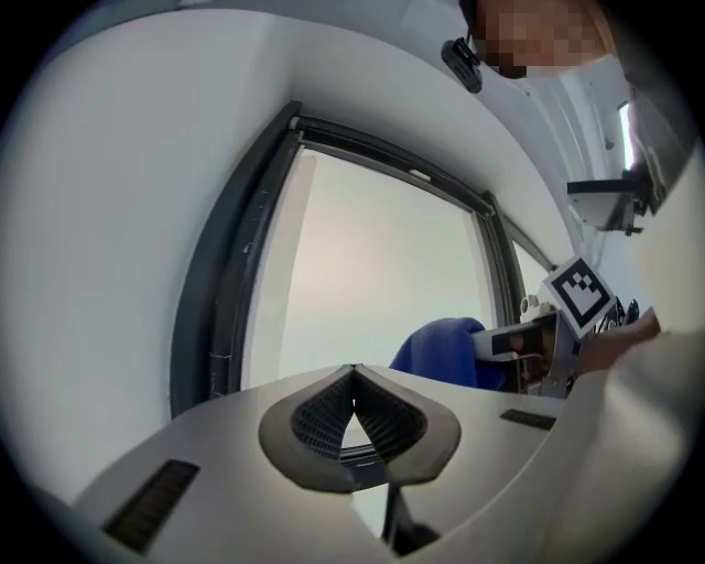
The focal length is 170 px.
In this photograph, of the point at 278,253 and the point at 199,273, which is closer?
the point at 199,273

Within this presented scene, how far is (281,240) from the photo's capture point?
34.7 centimetres

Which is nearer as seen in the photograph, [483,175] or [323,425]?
[323,425]

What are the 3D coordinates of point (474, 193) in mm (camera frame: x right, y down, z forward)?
(493, -363, 536)

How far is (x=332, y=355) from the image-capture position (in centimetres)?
32.4

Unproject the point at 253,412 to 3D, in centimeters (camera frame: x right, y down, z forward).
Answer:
(-3.8, 5.1, 4.9)

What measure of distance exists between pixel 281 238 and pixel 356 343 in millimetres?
284

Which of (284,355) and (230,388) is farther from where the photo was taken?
(284,355)

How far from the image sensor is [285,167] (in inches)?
12.93

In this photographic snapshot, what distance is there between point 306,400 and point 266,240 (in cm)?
30.7

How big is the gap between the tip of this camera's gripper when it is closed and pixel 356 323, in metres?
0.252

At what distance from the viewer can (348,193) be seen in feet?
1.464

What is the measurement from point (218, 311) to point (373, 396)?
240 millimetres

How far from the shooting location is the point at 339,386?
86mm

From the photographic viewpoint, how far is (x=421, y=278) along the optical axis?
45.6 cm

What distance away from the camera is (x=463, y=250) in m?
0.570

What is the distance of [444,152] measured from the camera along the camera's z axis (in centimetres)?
49.5

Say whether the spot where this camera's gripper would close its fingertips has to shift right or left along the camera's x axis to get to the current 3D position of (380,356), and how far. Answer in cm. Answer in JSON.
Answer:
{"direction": "right", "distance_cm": 5.7}

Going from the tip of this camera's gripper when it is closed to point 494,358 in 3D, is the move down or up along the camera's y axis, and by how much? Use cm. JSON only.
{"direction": "down", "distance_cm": 2.3}

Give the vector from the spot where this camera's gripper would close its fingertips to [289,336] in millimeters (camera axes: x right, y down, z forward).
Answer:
(-131, 51, 195)

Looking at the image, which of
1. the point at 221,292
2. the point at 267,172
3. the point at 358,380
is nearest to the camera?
the point at 358,380

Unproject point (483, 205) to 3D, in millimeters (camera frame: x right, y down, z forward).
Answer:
(549, -326, 556)

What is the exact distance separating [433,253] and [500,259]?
1.107 ft

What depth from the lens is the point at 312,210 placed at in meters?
0.393

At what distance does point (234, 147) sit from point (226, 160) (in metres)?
0.033

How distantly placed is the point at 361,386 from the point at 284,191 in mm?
422

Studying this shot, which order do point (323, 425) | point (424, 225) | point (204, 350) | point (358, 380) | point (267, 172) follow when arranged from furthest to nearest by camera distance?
point (424, 225) → point (267, 172) → point (204, 350) → point (358, 380) → point (323, 425)
